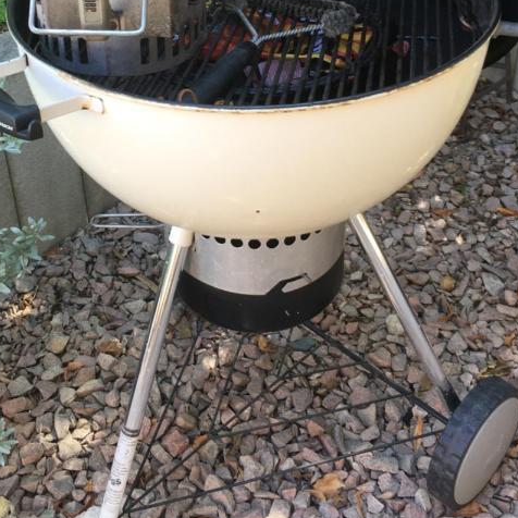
The range from the camera to point (280, 61) is 1.54 m.
In camera coordinates, the metal rod near (279, 471) has a depth of 1.68 m.
Of the metal tripod leg near (403, 310) and point (88, 220), the one nearer the lens is the metal tripod leg near (403, 310).
